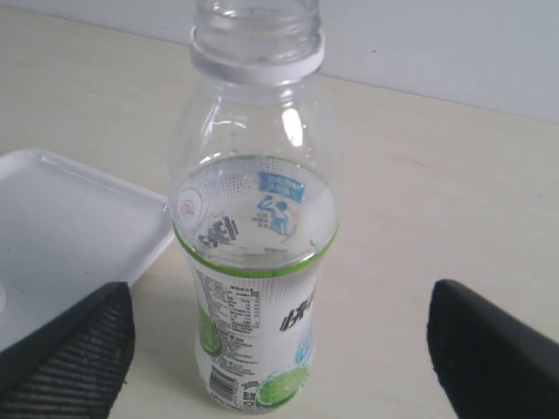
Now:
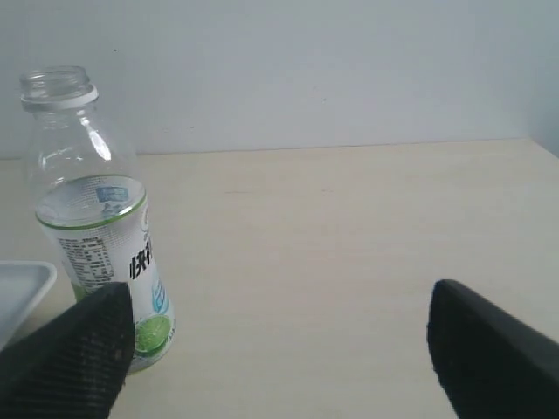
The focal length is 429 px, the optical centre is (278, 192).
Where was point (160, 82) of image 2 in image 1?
out of view
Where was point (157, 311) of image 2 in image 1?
[298, 362]
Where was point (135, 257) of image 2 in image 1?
[295, 310]
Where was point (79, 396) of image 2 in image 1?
on the gripper
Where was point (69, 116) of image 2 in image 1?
[265, 93]
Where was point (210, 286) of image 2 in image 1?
[358, 308]
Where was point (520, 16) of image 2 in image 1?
out of view
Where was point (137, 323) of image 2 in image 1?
[269, 377]
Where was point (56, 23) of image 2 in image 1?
out of view
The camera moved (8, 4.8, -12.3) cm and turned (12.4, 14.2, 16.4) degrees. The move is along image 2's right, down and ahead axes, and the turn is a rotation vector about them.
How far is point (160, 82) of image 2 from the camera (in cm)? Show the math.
In image 1: out of view, so can't triangulate
Estimated depth ≈ 63.3 cm
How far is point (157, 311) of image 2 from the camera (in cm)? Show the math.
In image 1: (298, 362)
Lens distortion: small
Corrected for the turn = (298, 362) rotated by (-12.4, -14.2, -16.4) degrees = (256, 483)
Shift in y = 483 - 311 = 172 px
Pixels from centre = 483 - 192 = 291 px
Depth = (focal length · move down - pixels from centre · move ahead) / shift = (429 · 4.8 - 291 · (-12.3)) / 172 = (2059.2 - (-3579.3)) / 172 = 5638.5 / 172 = 32.8 cm
